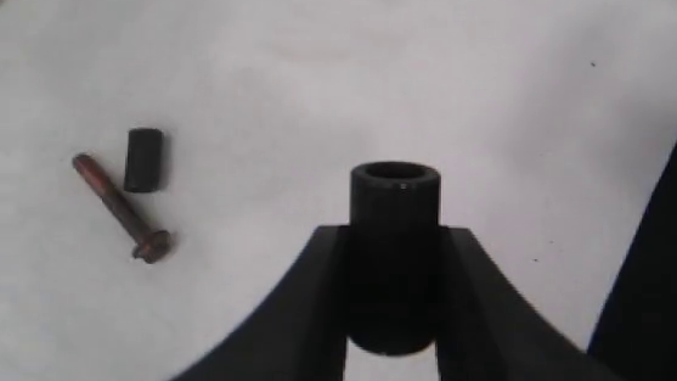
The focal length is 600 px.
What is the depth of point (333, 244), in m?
0.105
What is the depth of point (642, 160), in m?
0.363
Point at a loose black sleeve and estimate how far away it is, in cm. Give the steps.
Pixel: (144, 161)
Edges: (142, 192), (148, 128)
Size in pixels = sqrt((148 - 142)^2 + (192 - 128)^2) = 64 px
Real size ≈ 3.4 cm
Depth = focal length * real size / size in pixels = 600 * 3.4 / 64 = 31.9 cm
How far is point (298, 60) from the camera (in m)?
0.359
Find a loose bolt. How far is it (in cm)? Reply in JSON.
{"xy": [118, 207], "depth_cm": 31.6}
